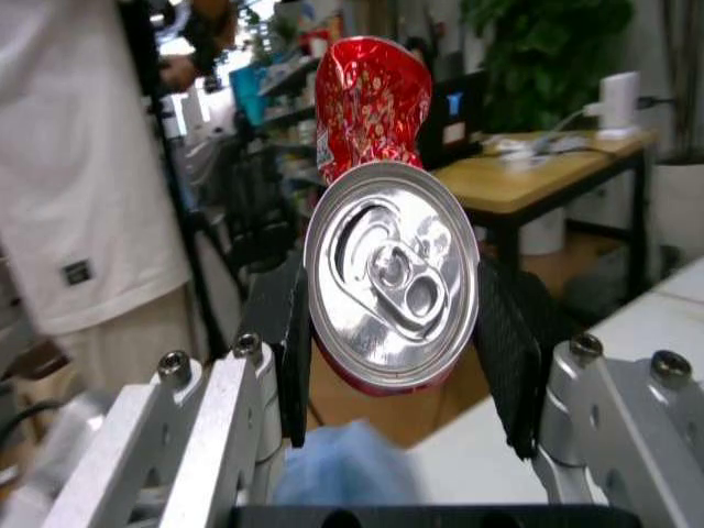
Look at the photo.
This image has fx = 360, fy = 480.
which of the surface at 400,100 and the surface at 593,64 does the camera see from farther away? The surface at 593,64
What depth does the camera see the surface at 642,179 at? About 4.1 feet
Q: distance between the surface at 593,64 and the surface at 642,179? About 3.8 feet
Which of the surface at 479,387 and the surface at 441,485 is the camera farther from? The surface at 479,387
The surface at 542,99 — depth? About 6.9 feet
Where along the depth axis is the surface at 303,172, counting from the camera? About 10.6 feet
